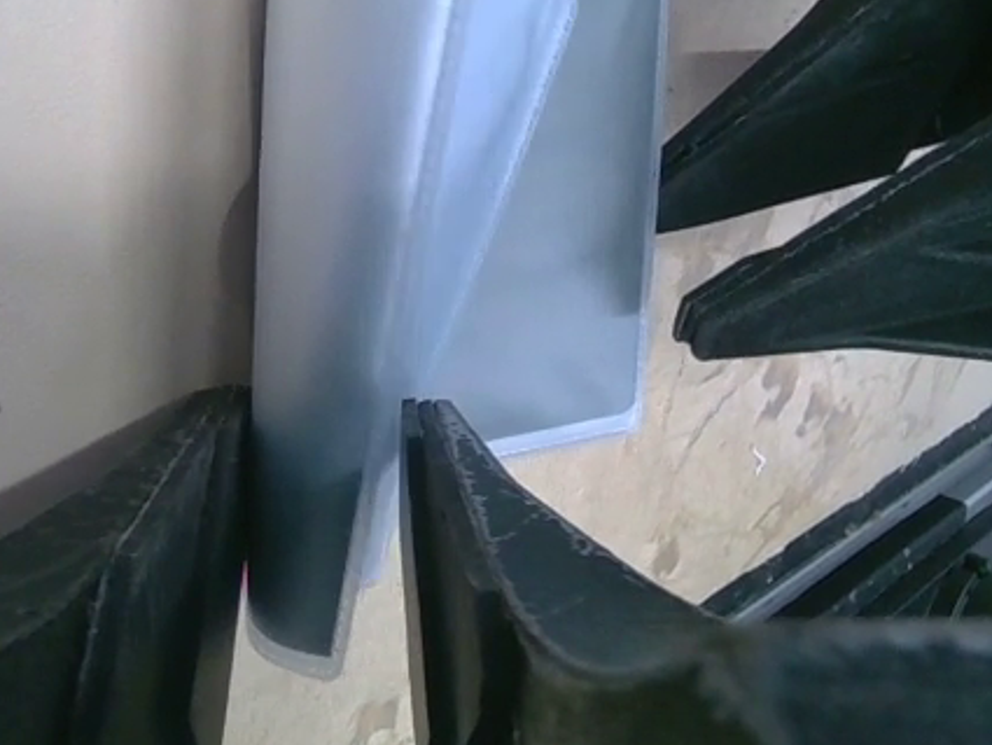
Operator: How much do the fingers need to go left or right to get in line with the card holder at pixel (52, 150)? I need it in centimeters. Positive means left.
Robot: +3.2
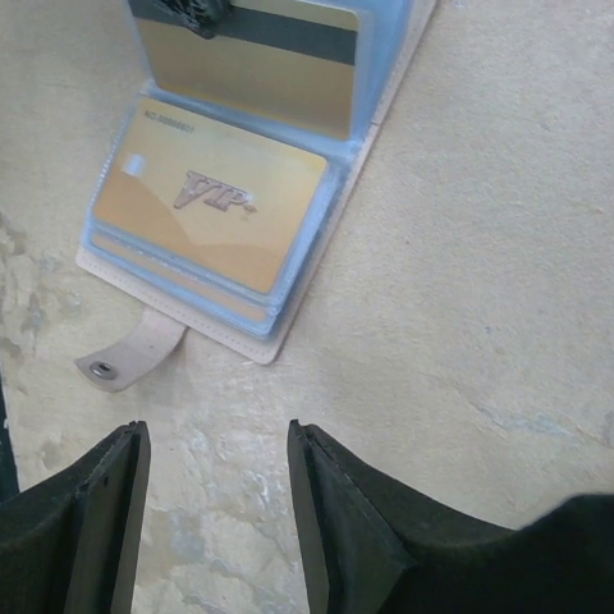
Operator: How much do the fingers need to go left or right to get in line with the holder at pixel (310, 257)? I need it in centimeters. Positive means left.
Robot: -3.7
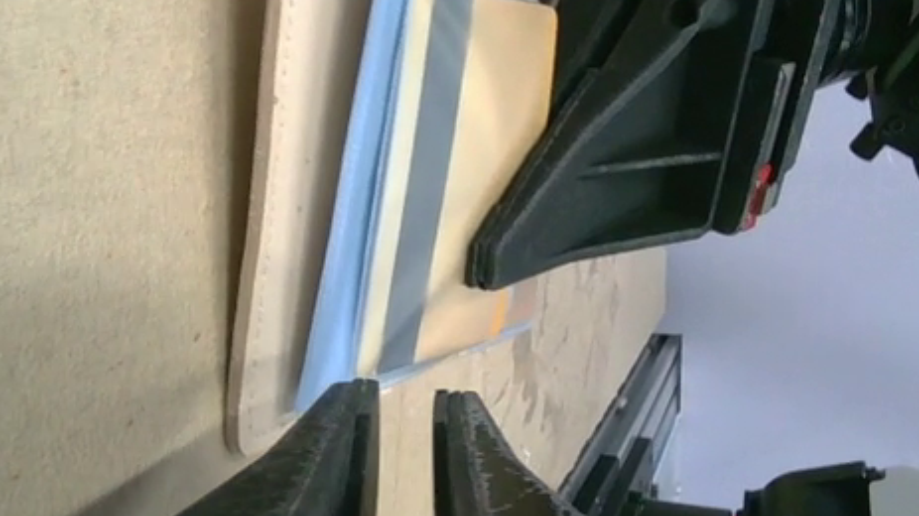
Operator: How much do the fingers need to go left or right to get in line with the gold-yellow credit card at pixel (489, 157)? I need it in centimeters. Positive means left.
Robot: -1.7
